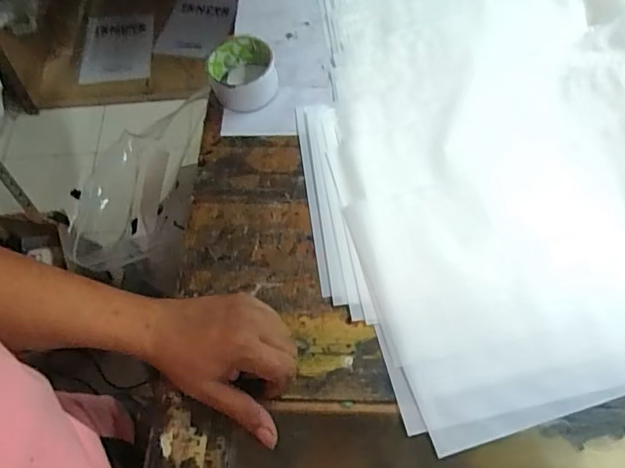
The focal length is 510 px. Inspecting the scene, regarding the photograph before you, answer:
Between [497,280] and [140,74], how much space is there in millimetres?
1612

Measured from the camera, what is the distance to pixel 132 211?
82.2 centimetres

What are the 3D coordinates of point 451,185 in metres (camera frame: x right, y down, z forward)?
(0.151, -0.053, 0.558)

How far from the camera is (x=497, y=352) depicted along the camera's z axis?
1.577 ft

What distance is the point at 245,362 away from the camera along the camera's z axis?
0.415 metres

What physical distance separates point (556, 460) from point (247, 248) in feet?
1.093

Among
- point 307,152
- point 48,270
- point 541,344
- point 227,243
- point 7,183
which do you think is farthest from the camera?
point 7,183

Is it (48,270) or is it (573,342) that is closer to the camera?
(48,270)

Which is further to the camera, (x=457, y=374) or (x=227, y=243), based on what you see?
(x=227, y=243)

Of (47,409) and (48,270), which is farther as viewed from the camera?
(48,270)

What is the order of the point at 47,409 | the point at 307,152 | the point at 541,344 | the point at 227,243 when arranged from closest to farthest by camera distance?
the point at 47,409 < the point at 541,344 < the point at 227,243 < the point at 307,152

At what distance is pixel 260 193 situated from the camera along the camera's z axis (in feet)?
1.861

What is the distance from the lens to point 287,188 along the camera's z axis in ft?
1.880

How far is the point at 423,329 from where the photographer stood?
0.490 m

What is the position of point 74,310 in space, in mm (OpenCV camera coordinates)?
(-198, 63, 421)

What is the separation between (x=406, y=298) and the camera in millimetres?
506

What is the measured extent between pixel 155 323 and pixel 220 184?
0.194m

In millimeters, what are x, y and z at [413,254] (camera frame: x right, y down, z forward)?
(103, 21, 528)

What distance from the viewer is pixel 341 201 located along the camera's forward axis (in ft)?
1.804

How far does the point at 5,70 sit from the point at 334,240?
1636 mm

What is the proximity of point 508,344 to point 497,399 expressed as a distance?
5.4 cm

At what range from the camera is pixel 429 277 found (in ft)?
1.696

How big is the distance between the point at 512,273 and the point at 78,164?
162.7 cm
